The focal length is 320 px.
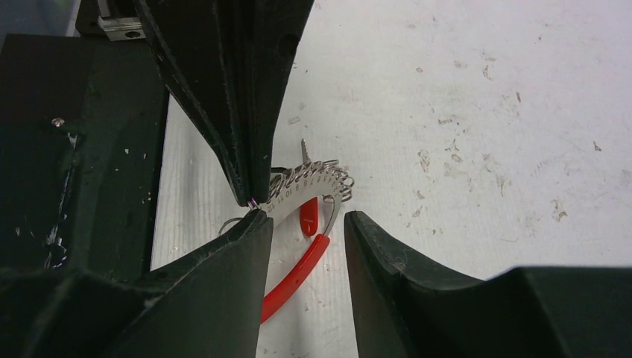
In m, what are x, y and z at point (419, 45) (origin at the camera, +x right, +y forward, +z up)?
(0.113, 0.344, 0.142)

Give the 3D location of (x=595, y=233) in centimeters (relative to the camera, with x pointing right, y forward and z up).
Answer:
(25.8, 29.3, -5.1)

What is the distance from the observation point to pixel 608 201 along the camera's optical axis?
30.7cm

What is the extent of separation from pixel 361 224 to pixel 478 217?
20.6cm

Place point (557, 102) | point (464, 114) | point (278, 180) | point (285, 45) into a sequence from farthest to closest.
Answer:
point (557, 102) > point (464, 114) > point (278, 180) > point (285, 45)

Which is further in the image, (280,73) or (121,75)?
(121,75)

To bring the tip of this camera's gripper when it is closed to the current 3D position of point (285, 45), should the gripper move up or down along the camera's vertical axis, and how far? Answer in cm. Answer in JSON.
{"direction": "up", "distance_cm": 6.4}

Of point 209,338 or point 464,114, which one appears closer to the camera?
point 209,338

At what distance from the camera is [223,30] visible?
0.329 ft

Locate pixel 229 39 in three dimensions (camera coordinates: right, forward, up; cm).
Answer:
(-2.8, 10.5, 4.5)

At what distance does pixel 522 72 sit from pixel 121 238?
1.372ft

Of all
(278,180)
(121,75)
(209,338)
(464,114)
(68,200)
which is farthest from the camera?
(464,114)

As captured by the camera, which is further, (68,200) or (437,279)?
(68,200)

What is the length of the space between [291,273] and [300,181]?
7.9cm

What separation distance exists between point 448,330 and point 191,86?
100 mm

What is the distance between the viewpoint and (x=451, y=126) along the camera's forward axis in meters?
0.31

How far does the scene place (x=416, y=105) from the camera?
315 mm

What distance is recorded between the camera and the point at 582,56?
37.3 cm

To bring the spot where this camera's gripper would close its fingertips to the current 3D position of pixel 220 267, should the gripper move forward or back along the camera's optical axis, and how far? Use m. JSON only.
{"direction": "back", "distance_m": 0.067}

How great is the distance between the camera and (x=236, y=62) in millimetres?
112

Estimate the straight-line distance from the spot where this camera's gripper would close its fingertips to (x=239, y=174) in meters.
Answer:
0.04

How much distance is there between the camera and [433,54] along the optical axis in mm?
342

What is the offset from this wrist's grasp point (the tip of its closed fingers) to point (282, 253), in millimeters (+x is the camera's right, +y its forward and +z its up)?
(-21, 99, -40)

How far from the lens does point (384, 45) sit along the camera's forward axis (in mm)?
336

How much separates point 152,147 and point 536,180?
13.64 inches

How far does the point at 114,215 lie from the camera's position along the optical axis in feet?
0.79

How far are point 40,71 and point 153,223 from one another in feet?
0.55
